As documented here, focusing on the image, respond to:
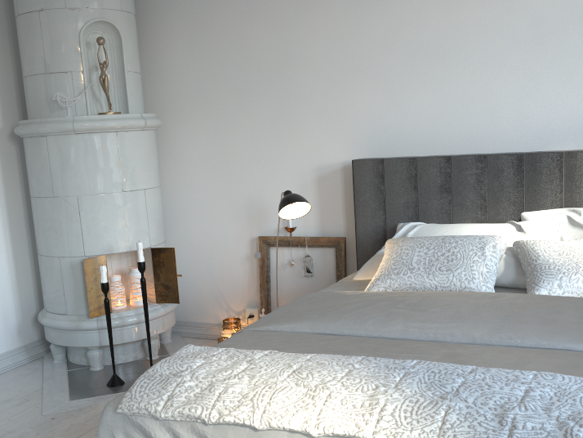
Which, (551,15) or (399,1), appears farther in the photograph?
(399,1)

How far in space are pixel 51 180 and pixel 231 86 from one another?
1.10 meters

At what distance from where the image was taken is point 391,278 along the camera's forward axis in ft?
9.39

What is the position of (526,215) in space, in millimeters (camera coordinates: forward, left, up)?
(3282, -1066, 16)

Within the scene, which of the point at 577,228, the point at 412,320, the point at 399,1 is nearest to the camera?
the point at 412,320

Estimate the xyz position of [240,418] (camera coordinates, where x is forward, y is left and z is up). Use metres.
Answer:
(1.70, 0.12, -0.47)

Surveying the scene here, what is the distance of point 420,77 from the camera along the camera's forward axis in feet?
11.8

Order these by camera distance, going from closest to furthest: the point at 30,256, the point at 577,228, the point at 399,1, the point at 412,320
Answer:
the point at 412,320, the point at 577,228, the point at 399,1, the point at 30,256

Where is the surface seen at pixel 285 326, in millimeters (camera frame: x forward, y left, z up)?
(2444, 21, -365)

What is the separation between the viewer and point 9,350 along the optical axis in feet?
13.3

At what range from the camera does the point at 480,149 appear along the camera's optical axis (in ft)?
11.5

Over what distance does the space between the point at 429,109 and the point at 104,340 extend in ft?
6.75

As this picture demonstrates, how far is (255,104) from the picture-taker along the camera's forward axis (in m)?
4.04

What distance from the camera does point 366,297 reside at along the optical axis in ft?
8.63

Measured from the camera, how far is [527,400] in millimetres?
1555

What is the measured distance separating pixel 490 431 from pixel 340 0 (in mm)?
2741

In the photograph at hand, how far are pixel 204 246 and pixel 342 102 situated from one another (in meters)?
1.21

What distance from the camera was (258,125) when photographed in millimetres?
4045

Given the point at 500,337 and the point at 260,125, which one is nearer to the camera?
the point at 500,337

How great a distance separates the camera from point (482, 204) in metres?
3.38

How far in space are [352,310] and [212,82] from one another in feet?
6.89

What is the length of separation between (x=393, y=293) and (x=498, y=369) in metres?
0.89

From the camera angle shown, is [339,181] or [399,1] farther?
[339,181]
